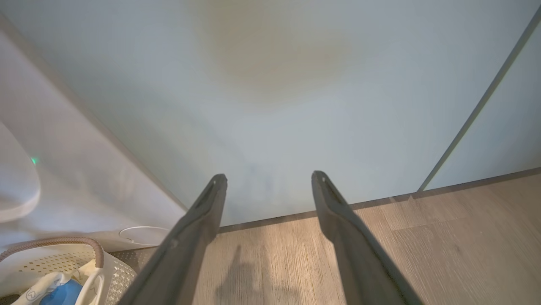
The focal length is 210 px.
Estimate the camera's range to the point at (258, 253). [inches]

about 16.8 in

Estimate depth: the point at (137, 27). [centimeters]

about 12.0 cm

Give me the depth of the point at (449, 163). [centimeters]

about 31.5 cm

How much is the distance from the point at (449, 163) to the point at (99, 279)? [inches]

about 23.0 in

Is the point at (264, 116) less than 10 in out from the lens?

yes

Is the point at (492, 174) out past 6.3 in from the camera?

yes

